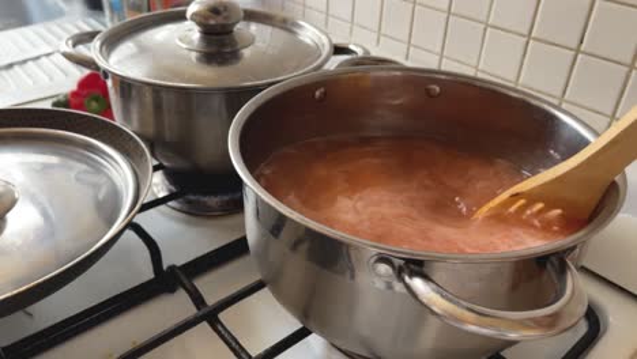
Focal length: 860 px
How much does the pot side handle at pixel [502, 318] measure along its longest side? 104 millimetres.
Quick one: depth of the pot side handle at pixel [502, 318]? 496 millimetres.
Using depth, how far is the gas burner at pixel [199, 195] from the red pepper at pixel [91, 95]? 165 millimetres.
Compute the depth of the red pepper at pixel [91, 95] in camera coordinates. 841 millimetres.
